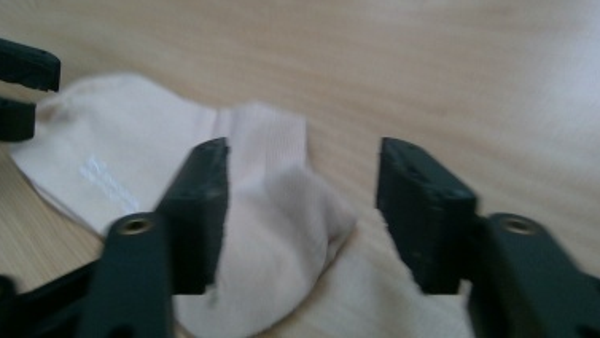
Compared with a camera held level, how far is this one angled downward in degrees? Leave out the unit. 54
